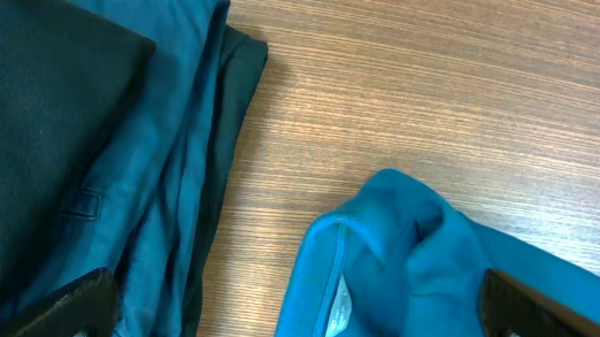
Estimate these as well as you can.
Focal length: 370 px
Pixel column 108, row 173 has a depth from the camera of 7.4 inches.
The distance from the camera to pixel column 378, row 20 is 11.7 inches.
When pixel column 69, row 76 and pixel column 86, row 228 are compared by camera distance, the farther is pixel column 86, row 228.
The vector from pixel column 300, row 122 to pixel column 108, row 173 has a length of 5.6 inches.
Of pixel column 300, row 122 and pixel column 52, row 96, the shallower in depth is pixel column 52, row 96.
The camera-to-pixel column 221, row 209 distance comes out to 10.1 inches.
